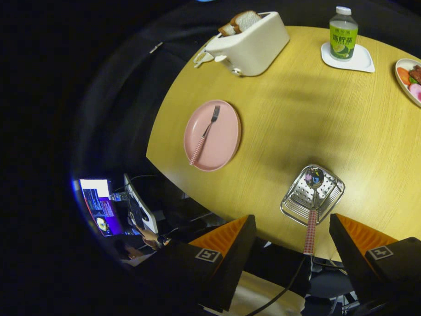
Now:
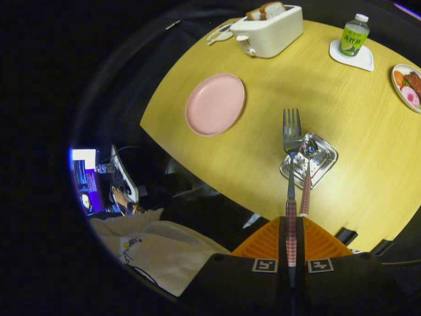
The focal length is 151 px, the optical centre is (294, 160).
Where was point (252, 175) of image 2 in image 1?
[261, 207]
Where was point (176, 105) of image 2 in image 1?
[175, 137]
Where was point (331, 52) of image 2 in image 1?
[323, 57]
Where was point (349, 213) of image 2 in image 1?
hidden
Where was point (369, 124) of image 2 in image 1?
[381, 136]
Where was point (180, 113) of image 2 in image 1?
[180, 145]
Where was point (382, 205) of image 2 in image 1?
[404, 223]
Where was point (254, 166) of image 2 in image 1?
[261, 198]
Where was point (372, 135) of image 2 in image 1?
[387, 148]
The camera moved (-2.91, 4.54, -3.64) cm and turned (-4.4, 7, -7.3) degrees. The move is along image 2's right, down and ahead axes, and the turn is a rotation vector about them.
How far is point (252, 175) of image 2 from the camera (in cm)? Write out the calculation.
In image 1: (261, 207)
Lens distortion: too large to triangulate
Depth by eye ≈ 37.4 cm
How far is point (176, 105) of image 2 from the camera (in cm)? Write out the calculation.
In image 1: (175, 137)
Lens distortion: too large to triangulate
Depth by eye ≈ 38.3 cm
